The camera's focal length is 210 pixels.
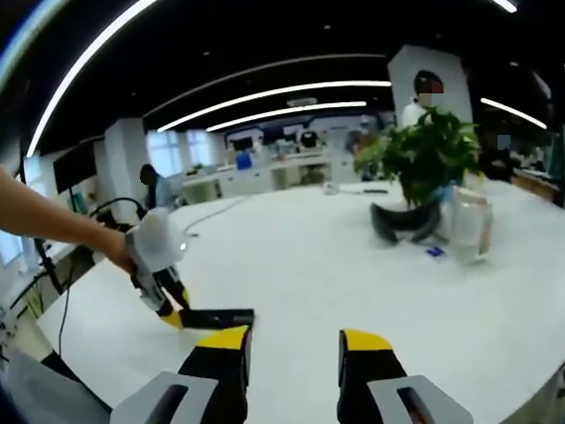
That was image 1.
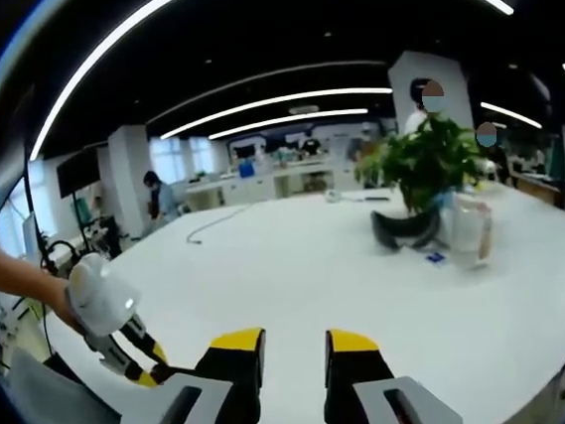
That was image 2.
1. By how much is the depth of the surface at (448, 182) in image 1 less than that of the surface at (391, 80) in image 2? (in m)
2.45
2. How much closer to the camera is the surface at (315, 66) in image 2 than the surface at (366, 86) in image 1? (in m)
0.75
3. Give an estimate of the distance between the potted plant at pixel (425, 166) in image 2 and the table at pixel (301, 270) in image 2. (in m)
0.38
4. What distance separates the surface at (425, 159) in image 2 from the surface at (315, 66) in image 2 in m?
3.41
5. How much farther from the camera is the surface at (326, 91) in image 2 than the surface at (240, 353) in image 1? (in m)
3.66
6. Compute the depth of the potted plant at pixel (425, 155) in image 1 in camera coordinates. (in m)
0.39
